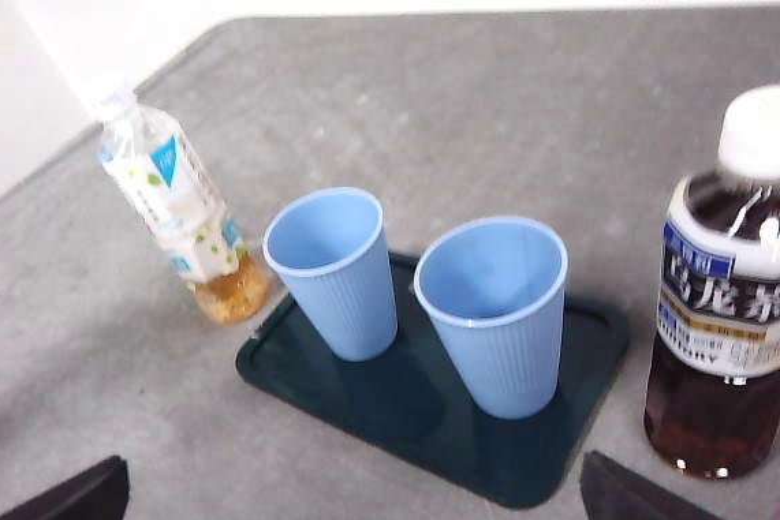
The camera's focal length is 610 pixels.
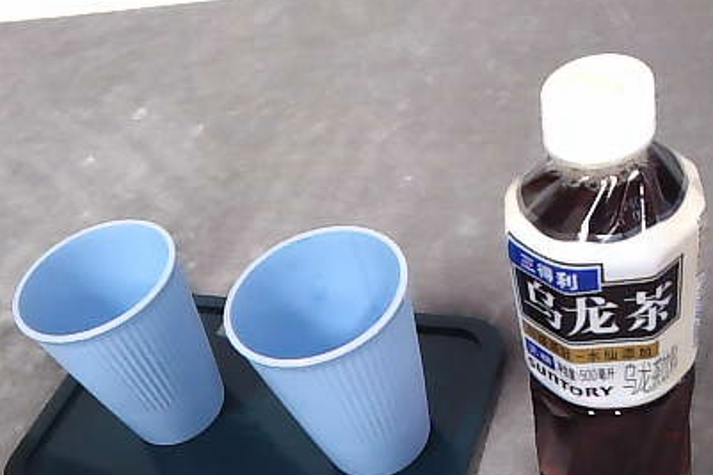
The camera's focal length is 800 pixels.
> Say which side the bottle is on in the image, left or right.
Right
